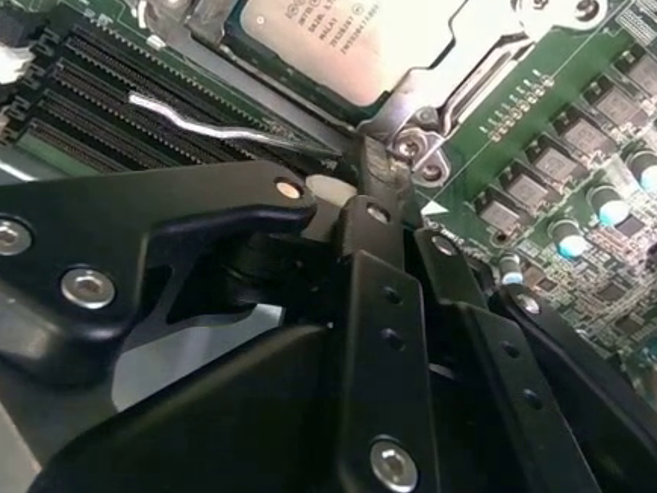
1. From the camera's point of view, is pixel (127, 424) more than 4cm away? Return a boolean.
True
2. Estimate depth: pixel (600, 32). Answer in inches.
5.5in.
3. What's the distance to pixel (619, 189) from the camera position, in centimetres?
16.8cm.
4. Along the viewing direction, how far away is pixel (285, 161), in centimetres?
16.6cm.
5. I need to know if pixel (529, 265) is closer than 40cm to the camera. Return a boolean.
True
